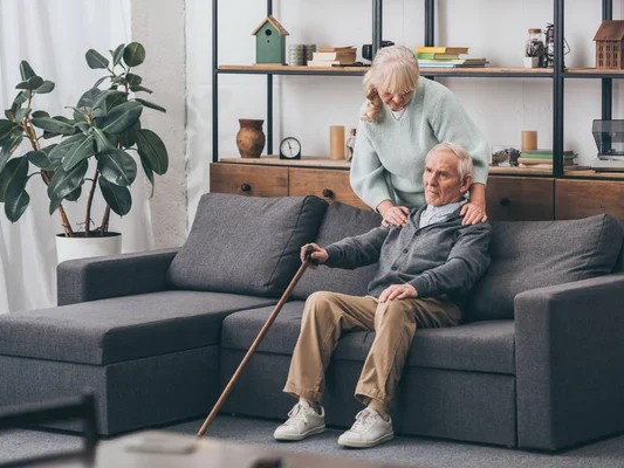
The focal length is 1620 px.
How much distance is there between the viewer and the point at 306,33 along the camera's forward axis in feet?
24.9

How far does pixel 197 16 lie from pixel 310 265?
2.85m

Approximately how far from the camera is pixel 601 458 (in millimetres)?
4971

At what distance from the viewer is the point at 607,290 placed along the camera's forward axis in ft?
17.0

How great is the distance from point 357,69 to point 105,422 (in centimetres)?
225

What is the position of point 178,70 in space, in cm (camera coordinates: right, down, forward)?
(-66, -81, 807)

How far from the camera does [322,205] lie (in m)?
6.46

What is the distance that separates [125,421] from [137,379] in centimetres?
15

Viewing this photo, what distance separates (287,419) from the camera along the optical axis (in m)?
5.55

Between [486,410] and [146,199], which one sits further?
[146,199]

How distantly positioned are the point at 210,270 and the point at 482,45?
156 cm

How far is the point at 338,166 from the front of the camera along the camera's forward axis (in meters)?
6.95

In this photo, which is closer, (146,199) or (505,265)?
(505,265)

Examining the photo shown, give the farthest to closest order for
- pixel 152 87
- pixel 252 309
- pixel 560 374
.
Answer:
pixel 152 87 → pixel 252 309 → pixel 560 374

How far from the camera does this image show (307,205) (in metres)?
6.40

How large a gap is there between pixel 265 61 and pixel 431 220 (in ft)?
6.74

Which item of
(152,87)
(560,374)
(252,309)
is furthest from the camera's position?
(152,87)

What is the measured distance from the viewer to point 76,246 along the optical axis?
702 cm

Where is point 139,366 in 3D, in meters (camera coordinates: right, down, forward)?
(-0.58, 0.45, 5.43)

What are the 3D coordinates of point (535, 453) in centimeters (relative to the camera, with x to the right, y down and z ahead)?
(70, 68, 505)

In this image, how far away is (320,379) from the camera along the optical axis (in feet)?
17.4

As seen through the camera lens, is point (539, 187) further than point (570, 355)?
Yes

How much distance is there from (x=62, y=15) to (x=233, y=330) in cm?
241
